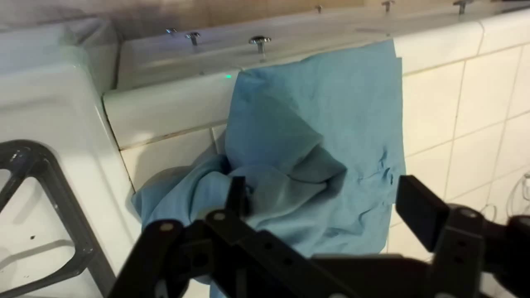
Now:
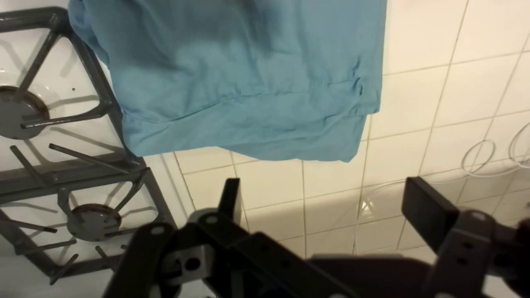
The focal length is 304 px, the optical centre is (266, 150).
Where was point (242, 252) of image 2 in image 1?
on the gripper
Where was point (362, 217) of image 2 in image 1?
out of view
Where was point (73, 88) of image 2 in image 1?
[31, 237]
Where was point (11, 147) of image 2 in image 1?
out of view
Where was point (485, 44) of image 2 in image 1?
[479, 117]
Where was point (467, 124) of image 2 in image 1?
[472, 192]
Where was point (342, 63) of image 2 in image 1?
[370, 156]
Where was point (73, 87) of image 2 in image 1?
[32, 235]
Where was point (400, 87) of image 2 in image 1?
[413, 168]
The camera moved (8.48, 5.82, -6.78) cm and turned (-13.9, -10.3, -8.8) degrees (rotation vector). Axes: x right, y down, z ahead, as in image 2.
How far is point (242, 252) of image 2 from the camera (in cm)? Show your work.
In image 1: it moves with the camera, so can't triangulate
Estimated depth ≈ 8.9 cm
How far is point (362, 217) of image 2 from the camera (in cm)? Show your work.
In image 1: out of view, so can't triangulate
Estimated depth ≈ 63.7 cm
